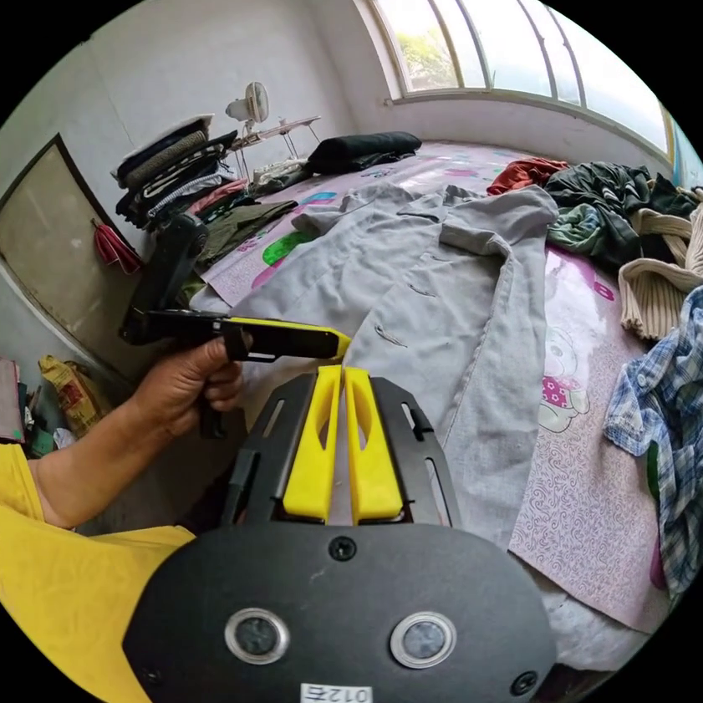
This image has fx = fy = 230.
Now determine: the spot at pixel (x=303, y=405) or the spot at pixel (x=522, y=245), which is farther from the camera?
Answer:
spot at pixel (x=522, y=245)
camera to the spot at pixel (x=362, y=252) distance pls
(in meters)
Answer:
0.360
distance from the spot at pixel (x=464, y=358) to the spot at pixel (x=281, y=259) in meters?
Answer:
0.378
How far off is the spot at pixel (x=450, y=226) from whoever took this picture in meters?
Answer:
0.318
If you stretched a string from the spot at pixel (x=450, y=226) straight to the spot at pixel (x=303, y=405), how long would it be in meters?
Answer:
0.359
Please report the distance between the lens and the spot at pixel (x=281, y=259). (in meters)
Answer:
0.428
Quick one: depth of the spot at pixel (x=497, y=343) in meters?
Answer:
0.196
